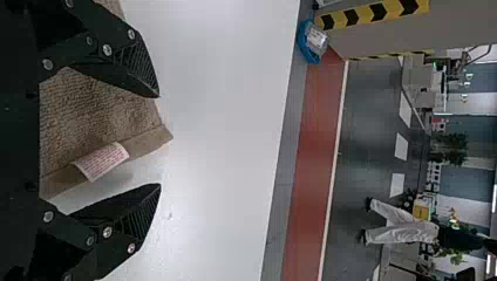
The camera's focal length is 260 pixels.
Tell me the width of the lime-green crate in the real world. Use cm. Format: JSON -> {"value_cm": null}
